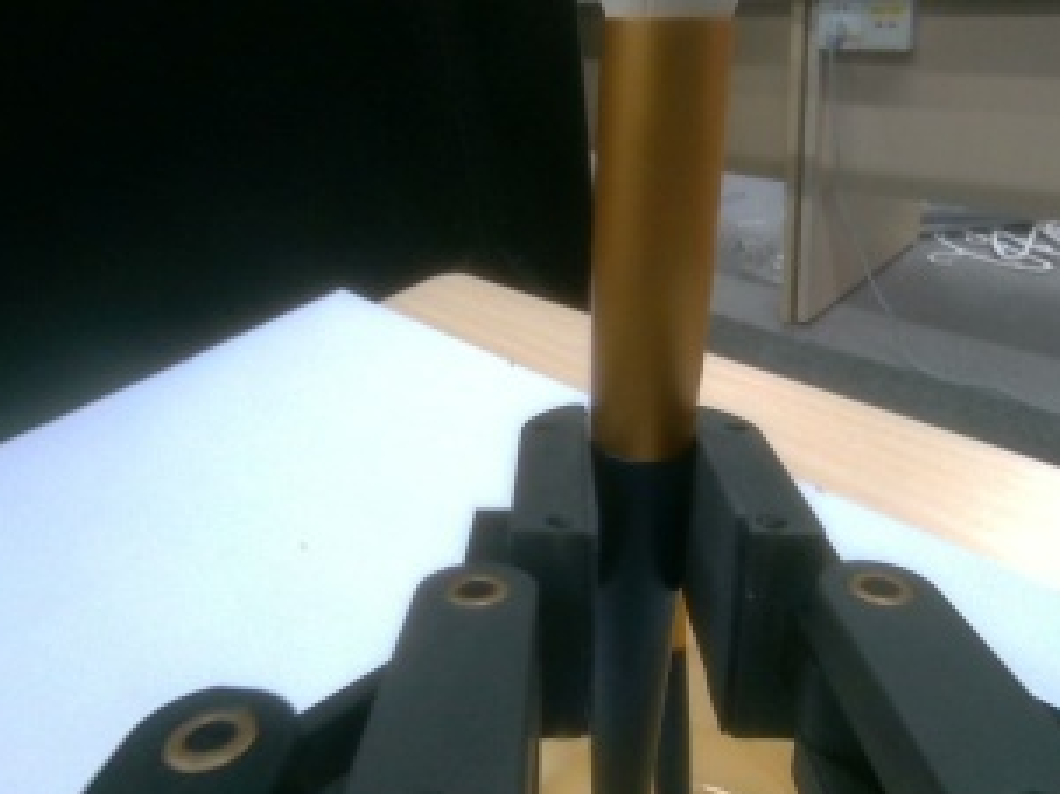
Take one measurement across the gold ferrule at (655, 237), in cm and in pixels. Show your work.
Physical size ~ 1.3 cm
Edges: (596, 233), (715, 242)
Apparent size = sqrt((715 - 596)**2 + (242 - 233)**2) = 119 px
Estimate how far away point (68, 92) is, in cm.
61.4
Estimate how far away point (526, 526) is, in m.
0.075
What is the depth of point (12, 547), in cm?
36.2
